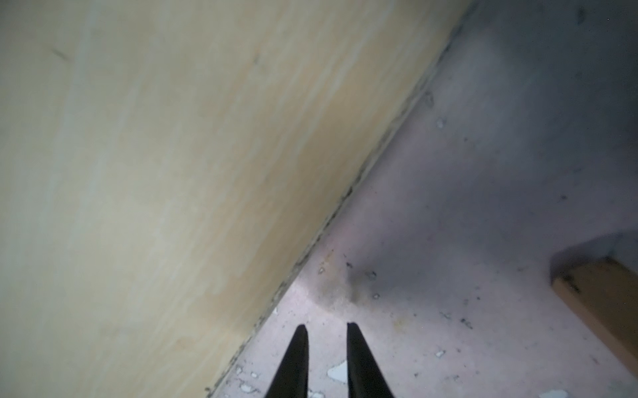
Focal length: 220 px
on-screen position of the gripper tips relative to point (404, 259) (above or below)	below
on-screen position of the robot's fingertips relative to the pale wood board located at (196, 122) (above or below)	below
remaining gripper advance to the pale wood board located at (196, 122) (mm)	19
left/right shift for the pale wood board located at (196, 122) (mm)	45 left
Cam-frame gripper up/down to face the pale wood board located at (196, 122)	up
